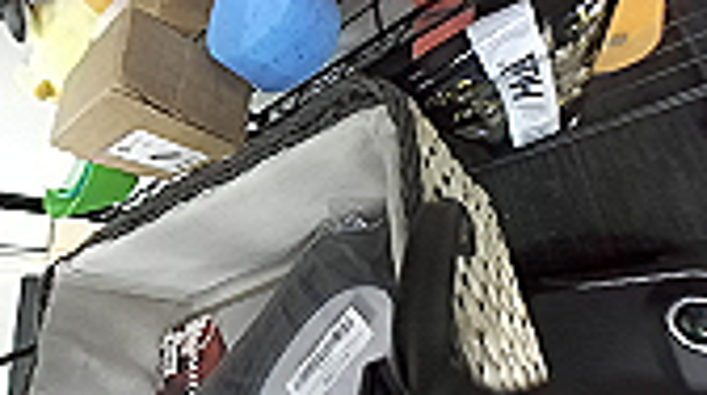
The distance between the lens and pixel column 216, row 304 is 39.0 centimetres.
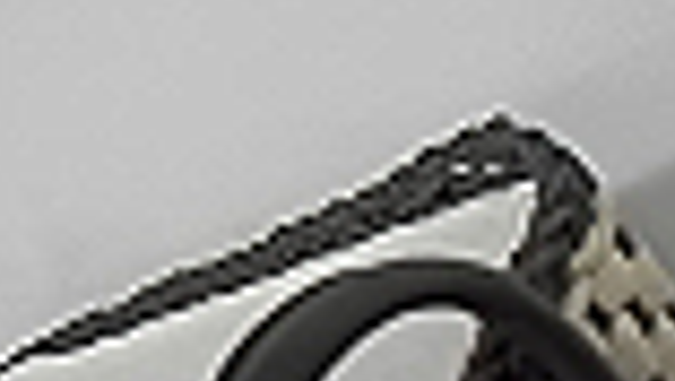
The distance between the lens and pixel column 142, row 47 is 34.2 centimetres.
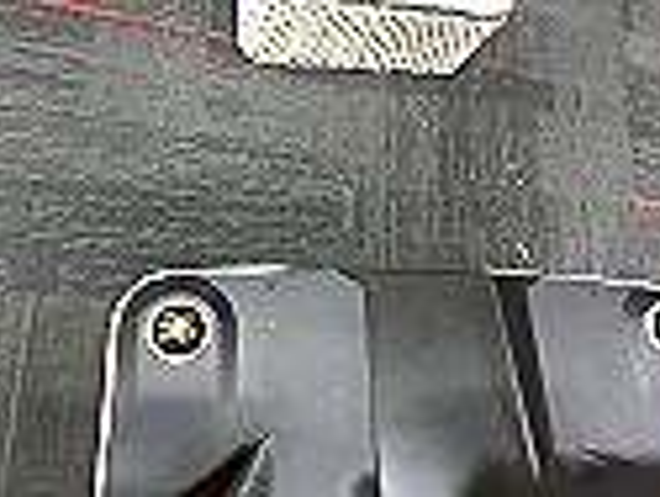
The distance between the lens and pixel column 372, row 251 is 77.0 centimetres.
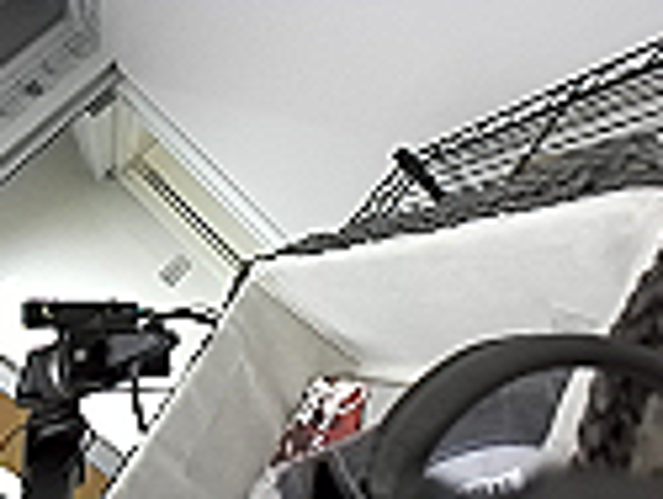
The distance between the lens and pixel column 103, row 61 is 124.9 centimetres.
